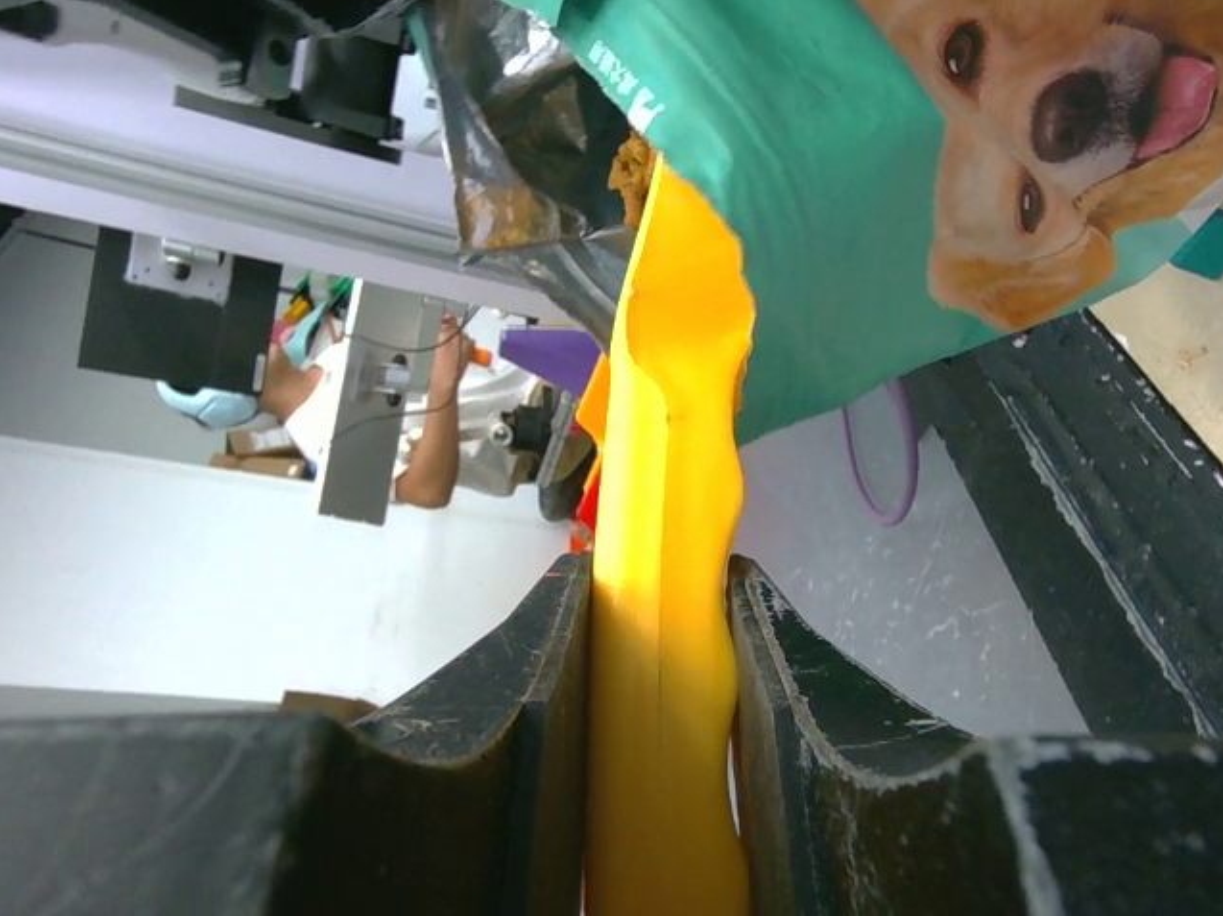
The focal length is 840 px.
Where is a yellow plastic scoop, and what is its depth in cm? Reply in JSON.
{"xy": [665, 863], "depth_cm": 10.6}
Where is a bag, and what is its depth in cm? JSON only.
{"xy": [959, 156], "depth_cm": 17.9}
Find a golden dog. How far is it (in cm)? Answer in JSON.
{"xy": [1112, 95], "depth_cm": 18.7}
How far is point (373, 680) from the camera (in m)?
2.73
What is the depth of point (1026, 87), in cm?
18.1
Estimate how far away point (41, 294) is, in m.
3.13
